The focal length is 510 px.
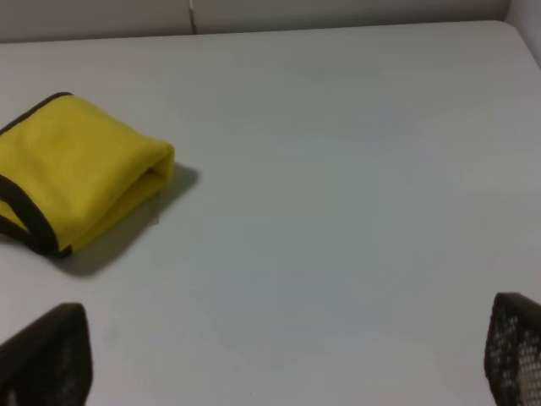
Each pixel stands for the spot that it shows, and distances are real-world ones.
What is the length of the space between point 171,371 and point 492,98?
1.437 feet

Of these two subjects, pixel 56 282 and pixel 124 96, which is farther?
pixel 124 96

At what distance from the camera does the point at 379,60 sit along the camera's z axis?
619mm

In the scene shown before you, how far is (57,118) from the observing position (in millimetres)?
501

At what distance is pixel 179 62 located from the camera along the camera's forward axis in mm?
627

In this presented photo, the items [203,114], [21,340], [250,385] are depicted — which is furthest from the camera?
[203,114]

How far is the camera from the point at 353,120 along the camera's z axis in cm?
55.3

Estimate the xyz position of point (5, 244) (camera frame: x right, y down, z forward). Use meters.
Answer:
(-0.236, 0.037, 0.460)

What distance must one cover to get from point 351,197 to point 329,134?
8.7cm

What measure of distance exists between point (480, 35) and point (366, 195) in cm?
31.1

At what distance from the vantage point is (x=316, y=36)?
2.148 ft

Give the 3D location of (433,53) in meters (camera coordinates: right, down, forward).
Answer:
(0.193, -0.180, 0.625)

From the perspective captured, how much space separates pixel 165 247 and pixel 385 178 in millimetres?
218

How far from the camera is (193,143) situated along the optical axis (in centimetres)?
53.6

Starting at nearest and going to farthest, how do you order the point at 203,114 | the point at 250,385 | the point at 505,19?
1. the point at 250,385
2. the point at 203,114
3. the point at 505,19

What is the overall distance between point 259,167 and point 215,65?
178mm

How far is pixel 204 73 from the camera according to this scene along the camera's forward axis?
2.009 ft

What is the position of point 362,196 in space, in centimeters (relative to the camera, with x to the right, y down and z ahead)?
(8.5, -0.7, 48.5)

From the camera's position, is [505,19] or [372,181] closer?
[372,181]

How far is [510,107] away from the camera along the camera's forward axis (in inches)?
22.00

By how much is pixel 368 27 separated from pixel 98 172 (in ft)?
1.31

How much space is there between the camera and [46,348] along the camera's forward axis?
9.0 cm

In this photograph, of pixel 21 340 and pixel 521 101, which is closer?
pixel 21 340
